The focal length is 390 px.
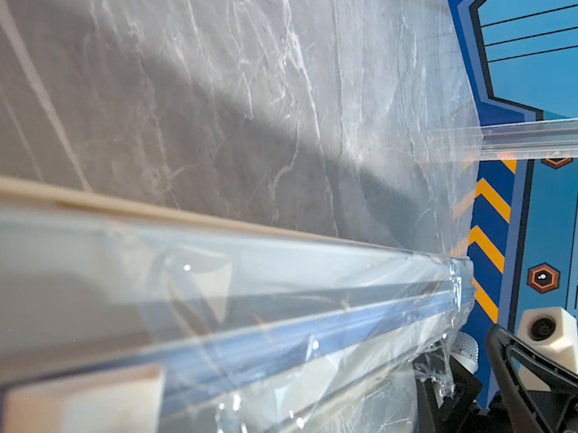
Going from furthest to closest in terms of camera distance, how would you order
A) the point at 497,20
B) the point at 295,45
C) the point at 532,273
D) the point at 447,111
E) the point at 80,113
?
the point at 532,273 > the point at 497,20 > the point at 447,111 > the point at 295,45 > the point at 80,113

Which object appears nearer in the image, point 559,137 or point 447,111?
point 447,111

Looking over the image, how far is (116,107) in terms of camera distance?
121mm

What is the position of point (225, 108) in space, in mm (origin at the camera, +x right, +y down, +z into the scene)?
(-26, -40, 162)

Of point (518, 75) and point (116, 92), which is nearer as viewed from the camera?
point (116, 92)

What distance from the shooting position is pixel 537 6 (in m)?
0.483

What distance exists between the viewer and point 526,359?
0.239 m

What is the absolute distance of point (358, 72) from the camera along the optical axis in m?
0.267

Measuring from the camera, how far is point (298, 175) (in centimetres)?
21.1

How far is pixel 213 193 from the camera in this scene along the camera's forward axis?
0.157 metres

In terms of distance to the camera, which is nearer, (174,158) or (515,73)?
(174,158)

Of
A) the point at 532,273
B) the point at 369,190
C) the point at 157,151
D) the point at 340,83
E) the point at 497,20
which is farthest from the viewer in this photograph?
the point at 532,273

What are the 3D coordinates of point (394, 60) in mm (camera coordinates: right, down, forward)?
(79, -110, 320)

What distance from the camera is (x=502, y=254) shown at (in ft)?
2.258

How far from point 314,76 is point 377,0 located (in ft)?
0.343

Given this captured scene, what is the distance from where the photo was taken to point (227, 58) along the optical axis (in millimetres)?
162

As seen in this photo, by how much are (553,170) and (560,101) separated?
0.110m

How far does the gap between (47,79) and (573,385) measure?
11.85 inches

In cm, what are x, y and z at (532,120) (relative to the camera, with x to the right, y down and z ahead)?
(39.6, -14.4, 69.0)

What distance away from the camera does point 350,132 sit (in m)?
0.261

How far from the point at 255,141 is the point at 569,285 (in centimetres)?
65.3

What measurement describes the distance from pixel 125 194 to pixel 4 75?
4.2 cm

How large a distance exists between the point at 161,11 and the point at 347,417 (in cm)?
26.2
